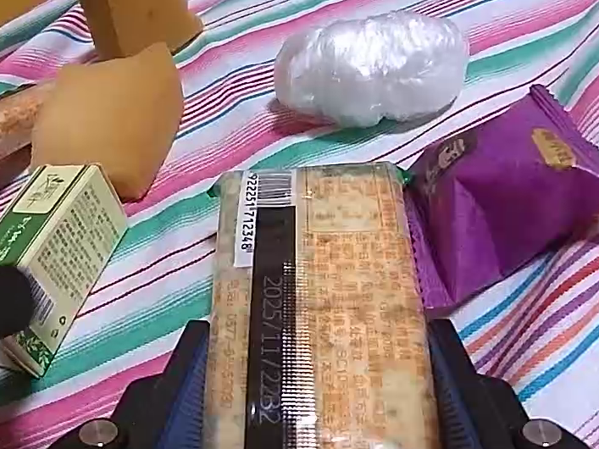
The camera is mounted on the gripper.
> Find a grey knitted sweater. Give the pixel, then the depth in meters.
The camera can't see the grey knitted sweater from here.
> Where in the image can you see the white plastic wad?
<372, 69>
